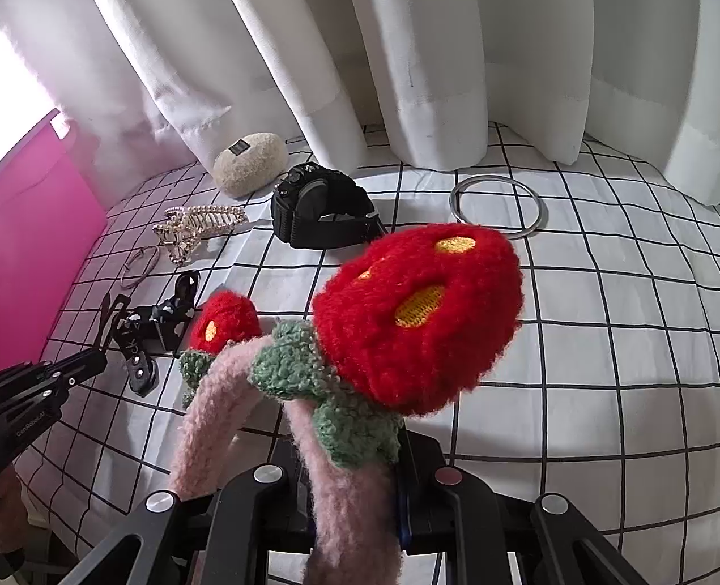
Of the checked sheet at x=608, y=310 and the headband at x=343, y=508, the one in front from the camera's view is the headband.
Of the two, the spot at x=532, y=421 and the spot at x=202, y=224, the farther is the spot at x=202, y=224.
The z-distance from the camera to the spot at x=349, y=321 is 7.7 centimetres.
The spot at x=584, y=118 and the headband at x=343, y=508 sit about 31.8 centimetres from each other.
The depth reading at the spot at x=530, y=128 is 27.7 centimetres.
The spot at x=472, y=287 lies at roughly 7.2 centimetres from the camera.
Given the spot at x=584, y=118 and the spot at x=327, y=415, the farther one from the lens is the spot at x=584, y=118.
